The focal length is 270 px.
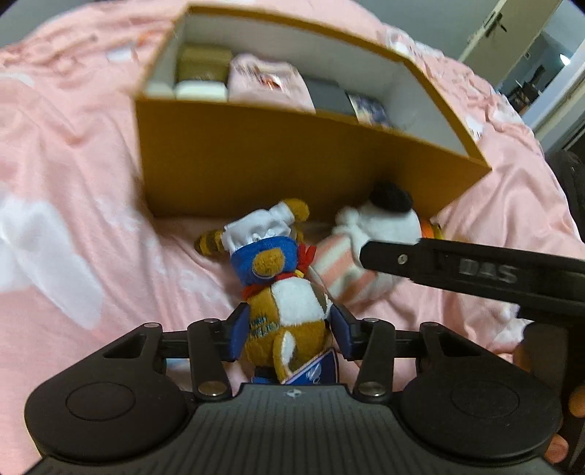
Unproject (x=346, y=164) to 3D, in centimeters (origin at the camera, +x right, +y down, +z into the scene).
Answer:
(3.7, -5.5, 18.1)

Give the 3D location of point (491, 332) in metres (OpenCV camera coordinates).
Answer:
(0.195, 0.087, 0.205)

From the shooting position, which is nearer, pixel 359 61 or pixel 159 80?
pixel 159 80

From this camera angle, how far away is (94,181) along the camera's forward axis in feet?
0.519

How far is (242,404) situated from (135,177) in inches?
7.23

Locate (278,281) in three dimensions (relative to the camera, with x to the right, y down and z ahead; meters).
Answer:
(-0.008, 0.021, 0.150)

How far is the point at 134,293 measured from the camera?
14.1cm

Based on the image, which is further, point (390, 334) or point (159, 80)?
point (159, 80)

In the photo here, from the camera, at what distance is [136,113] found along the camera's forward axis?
113 millimetres

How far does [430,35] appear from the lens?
53.32 inches

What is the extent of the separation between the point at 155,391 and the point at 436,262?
113mm

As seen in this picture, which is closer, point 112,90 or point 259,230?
point 259,230

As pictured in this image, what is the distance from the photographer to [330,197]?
0.704 ft

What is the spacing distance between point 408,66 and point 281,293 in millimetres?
354

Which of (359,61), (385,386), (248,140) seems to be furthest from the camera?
(359,61)

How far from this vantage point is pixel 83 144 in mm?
173

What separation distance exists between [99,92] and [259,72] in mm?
182

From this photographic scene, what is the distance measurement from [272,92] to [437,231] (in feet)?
0.761

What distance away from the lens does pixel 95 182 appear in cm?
15.8

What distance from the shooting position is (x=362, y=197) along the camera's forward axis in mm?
221

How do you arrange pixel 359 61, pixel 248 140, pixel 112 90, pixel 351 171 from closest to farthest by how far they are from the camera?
pixel 248 140, pixel 351 171, pixel 112 90, pixel 359 61

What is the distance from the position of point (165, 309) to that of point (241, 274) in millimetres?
58

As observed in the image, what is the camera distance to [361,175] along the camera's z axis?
0.195 metres
